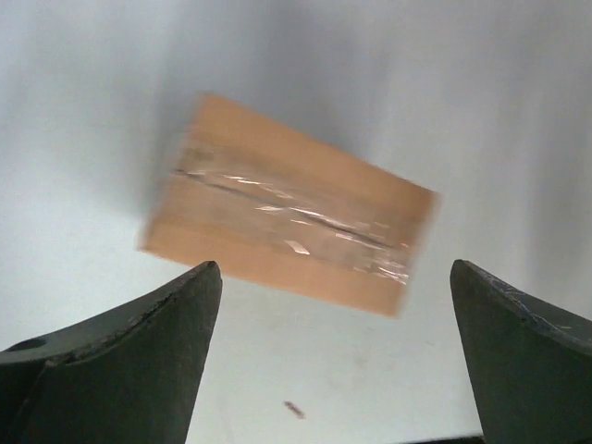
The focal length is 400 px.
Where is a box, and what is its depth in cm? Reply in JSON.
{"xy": [305, 221], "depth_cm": 25.5}
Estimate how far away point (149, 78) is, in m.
0.313
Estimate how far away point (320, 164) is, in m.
0.255
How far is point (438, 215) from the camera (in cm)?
44.5
